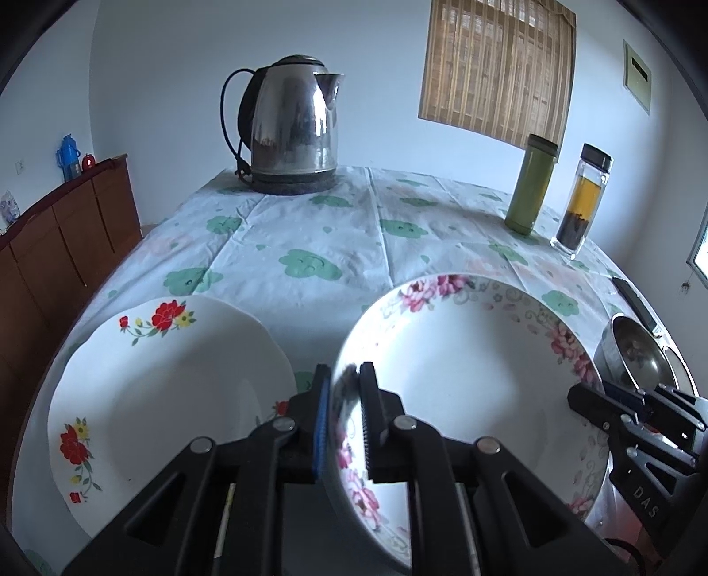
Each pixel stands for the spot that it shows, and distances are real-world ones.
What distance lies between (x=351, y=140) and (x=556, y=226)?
1.341 metres

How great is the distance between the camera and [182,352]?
162 millimetres

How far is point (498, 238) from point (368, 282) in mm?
258

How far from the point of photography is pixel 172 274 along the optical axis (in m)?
0.236

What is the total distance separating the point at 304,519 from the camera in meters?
0.102

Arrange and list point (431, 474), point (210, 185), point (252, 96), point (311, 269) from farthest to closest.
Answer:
point (210, 185) > point (252, 96) > point (311, 269) > point (431, 474)

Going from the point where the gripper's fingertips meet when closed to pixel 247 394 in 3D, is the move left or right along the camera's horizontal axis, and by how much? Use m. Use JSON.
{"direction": "left", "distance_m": 0.057}

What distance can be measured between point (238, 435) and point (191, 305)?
0.098 meters

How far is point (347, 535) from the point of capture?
0.315 feet

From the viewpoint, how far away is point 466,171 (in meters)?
1.547

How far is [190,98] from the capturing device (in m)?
1.164

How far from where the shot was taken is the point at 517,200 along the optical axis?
0.387m

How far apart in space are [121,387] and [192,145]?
6.292ft

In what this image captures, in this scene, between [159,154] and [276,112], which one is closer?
[276,112]

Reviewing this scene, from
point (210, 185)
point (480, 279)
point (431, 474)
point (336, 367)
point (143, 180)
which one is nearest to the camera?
point (431, 474)

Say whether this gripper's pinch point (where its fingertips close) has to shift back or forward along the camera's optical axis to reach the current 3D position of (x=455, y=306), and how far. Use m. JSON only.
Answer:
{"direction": "forward", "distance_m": 0.037}

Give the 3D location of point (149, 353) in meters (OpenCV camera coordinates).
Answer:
(-0.141, 0.036, 0.154)

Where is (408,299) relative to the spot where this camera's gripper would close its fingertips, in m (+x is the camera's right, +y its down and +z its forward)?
(0.037, -0.037, 0.026)

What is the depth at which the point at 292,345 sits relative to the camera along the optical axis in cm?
18.7

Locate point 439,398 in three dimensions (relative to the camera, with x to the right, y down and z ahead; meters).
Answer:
(0.056, 0.057, 0.148)

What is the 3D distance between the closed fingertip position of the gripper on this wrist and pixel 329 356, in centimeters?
5.4

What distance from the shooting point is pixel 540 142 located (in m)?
0.303

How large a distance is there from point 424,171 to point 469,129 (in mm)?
451

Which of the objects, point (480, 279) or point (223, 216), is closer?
point (480, 279)

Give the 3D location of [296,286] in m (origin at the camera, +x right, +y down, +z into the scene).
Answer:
(-0.044, -0.015, 0.237)

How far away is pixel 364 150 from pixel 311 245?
1506 millimetres
